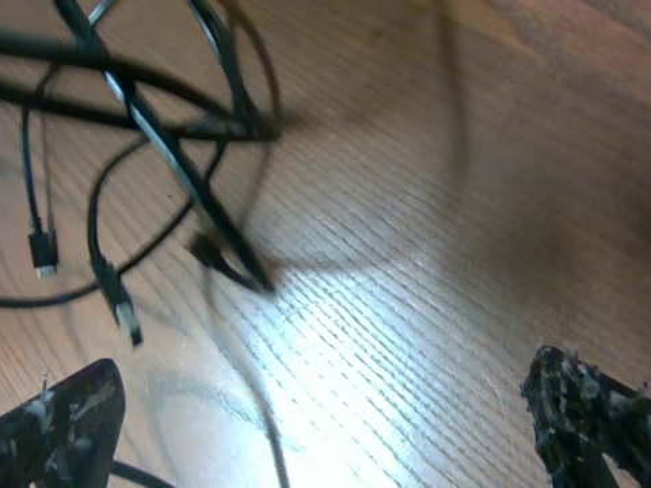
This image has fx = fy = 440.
Work out how far the spot at pixel (539, 285) is from the camera's viewpoint. -> Estimated at 0.15 meters.
Can you tell how far the spot at pixel (262, 419) is from the camera? -> Somewhere near 0.20 meters.
So how far is the spot at pixel (174, 448) from the spot at pixel (262, 419)? -> Looks like 0.06 meters.
Any idea how far the spot at pixel (178, 90) is from the spot at pixel (426, 190)? -> That's roughly 0.14 meters.
I need to know which of the spot at pixel (361, 430) and the spot at pixel (178, 90) is farther from the camera. -> The spot at pixel (178, 90), by depth.
Of the spot at pixel (174, 448) and the spot at pixel (60, 343), which has the smaller depth? -> The spot at pixel (174, 448), by the look of it.
Tell me the distance from the camera to the spot at pixel (426, 190). -> Its depth is about 0.17 meters.
